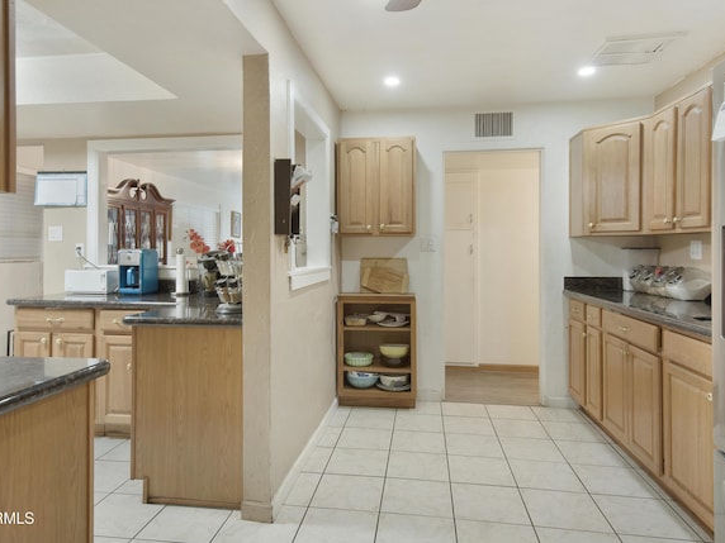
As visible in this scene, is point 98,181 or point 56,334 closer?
point 56,334

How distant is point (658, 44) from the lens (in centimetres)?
273

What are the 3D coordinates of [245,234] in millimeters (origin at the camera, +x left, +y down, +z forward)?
(549, -172, 2119)

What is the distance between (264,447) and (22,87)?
2.78 meters

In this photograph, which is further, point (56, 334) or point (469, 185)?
point (469, 185)

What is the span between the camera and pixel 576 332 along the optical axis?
354 centimetres

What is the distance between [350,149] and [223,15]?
1999 mm

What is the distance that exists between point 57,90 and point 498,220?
4.05 m

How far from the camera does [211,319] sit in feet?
6.93

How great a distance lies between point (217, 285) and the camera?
2.53 m

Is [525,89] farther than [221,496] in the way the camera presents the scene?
Yes

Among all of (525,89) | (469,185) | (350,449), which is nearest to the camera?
(350,449)

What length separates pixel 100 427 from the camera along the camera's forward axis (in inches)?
118

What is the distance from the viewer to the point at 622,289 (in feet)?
12.2

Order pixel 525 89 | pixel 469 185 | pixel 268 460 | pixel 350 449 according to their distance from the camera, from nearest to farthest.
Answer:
pixel 268 460 < pixel 350 449 < pixel 525 89 < pixel 469 185

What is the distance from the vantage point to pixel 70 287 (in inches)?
133

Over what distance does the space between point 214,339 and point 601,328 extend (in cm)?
244

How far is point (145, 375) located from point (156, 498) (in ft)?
2.00

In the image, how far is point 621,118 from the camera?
3.66 metres

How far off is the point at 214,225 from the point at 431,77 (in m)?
2.36

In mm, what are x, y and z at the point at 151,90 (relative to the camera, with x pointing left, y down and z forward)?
(1326, -1137, 2827)

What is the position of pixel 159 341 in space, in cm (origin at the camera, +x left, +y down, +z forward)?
(98, 33, 216)

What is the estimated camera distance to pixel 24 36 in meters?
2.60
